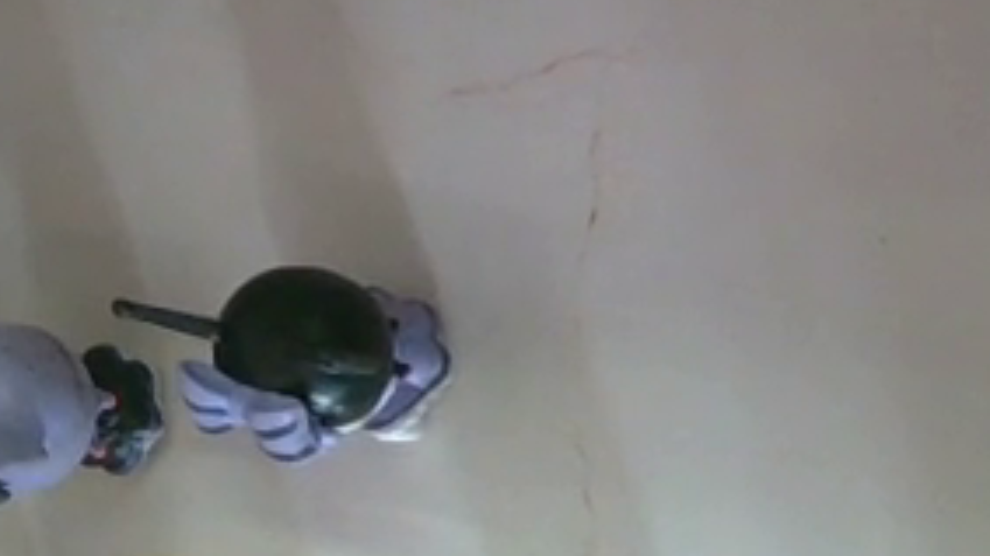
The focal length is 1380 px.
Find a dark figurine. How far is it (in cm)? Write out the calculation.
Position in the image: (19, 410)
Opposite edges: (4, 326), (8, 497)
Span in pixels = √((8 - 4)² + (497 - 326)²) = 171 px
Real span ≈ 3.6 cm
Depth = focal length × real span / span in pixels = 1380 × 3.6 / 171 = 29.1 cm
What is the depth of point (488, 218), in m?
0.299
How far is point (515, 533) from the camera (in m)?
0.286
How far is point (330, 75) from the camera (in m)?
0.320
